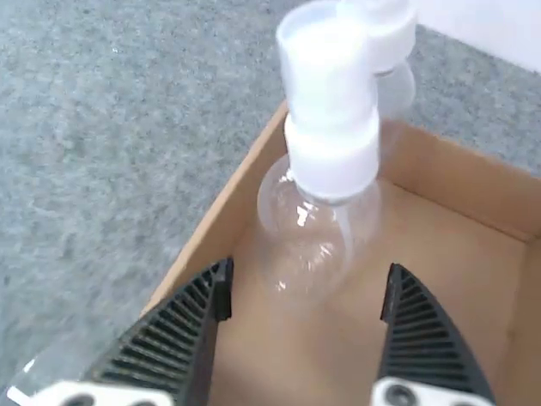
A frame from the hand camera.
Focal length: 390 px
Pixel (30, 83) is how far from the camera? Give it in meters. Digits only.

0.265

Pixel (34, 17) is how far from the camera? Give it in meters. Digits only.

0.294

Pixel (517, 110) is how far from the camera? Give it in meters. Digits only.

0.266

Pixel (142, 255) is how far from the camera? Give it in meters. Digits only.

0.214

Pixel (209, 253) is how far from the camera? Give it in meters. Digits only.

0.182

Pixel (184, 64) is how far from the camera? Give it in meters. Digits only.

0.277

